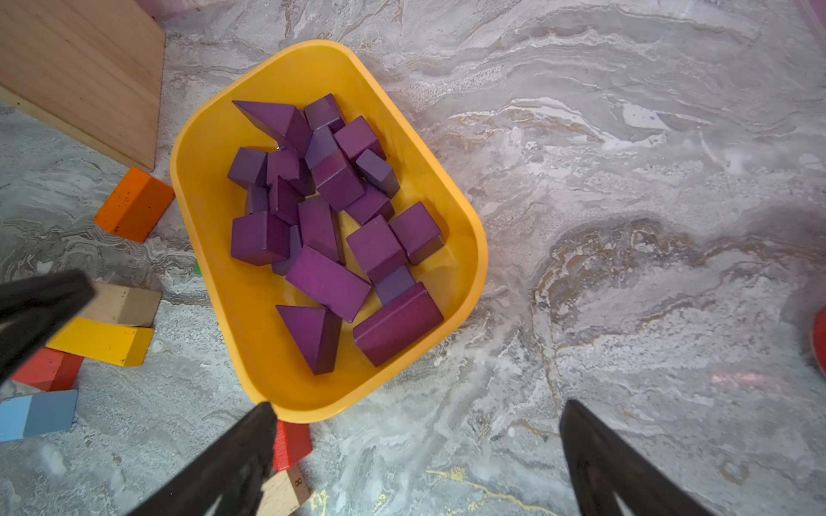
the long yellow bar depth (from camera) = 248 mm
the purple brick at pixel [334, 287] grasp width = 30 mm
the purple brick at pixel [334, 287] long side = 62 mm
